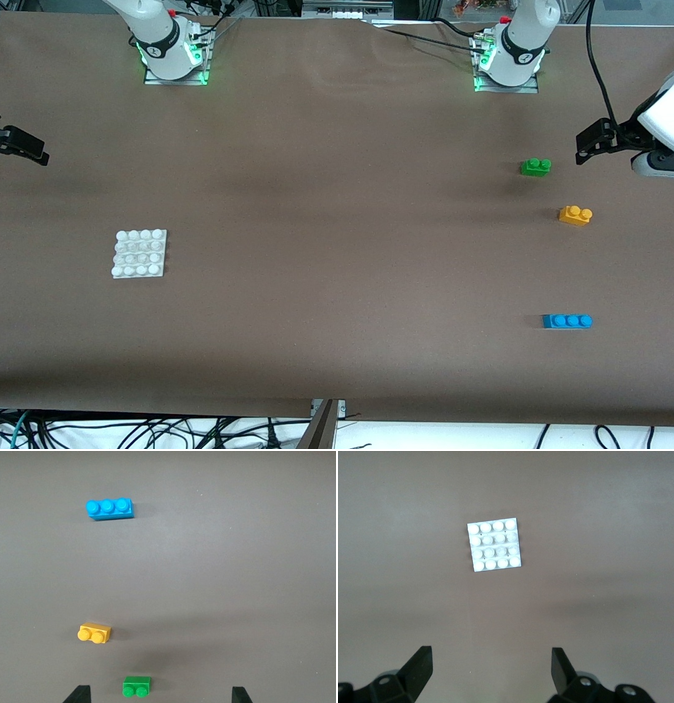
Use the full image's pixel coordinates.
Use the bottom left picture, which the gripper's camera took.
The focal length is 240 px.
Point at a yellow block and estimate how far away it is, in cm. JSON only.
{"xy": [94, 633], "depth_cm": 54.2}
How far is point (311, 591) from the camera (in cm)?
58.8
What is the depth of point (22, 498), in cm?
54.7
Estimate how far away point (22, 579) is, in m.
0.571
